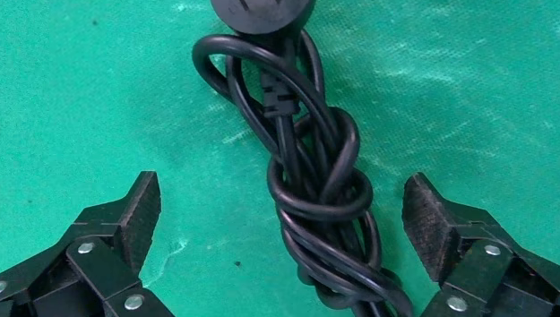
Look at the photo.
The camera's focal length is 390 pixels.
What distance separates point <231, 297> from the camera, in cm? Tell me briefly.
Approximately 18.7 cm.
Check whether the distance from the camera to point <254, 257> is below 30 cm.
Yes.
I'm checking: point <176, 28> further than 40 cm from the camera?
No.
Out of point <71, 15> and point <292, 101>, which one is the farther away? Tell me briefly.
The farther one is point <71, 15>.
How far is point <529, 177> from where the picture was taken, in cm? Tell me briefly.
About 17.0 cm.
